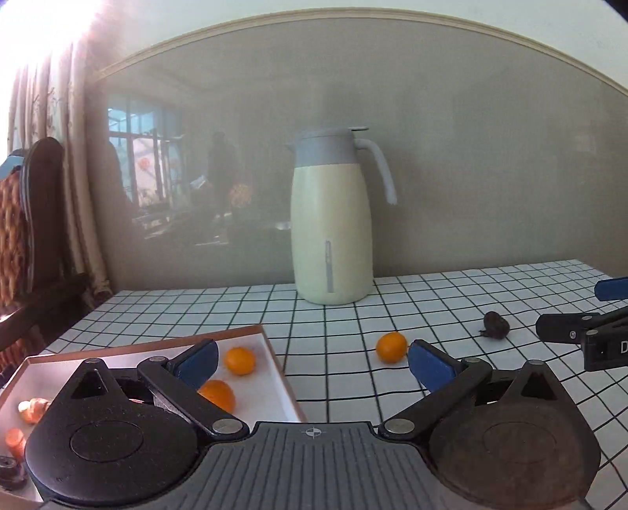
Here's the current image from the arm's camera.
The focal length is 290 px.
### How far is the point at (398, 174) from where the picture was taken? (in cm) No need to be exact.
approximately 54 cm

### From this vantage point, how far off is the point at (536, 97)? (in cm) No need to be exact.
approximately 45 cm

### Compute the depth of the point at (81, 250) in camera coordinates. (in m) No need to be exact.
approximately 0.55 m

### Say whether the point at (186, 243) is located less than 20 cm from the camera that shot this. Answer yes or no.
no

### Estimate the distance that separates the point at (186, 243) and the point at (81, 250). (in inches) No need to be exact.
approximately 12 in

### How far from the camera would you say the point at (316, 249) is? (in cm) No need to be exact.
approximately 44 cm

